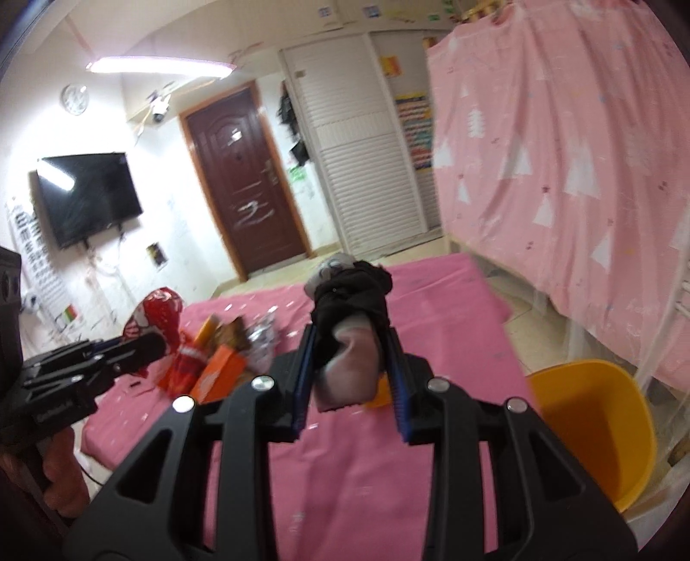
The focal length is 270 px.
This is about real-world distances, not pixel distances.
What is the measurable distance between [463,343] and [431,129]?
2.343 metres

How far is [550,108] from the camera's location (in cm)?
65.6

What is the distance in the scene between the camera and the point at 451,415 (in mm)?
64

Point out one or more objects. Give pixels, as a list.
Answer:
- orange bin [591,423]

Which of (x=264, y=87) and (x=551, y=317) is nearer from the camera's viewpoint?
(x=551, y=317)

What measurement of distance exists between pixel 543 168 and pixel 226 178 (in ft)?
8.955

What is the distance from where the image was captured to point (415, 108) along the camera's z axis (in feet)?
6.401

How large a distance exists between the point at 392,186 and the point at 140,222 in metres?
2.117

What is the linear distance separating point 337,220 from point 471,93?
56.76 inches

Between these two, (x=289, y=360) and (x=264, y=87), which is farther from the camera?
(x=264, y=87)

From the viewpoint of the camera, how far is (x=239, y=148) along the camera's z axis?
237.6 centimetres

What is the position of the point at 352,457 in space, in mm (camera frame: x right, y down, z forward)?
(1, 131, 156)

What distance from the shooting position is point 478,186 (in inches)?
49.35

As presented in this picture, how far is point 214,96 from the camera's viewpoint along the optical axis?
2016mm

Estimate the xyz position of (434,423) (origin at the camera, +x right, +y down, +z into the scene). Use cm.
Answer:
(2.5, 4.5, 6.7)

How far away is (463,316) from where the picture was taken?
259 millimetres

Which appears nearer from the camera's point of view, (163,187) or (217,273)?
(163,187)

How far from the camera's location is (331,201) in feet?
6.941
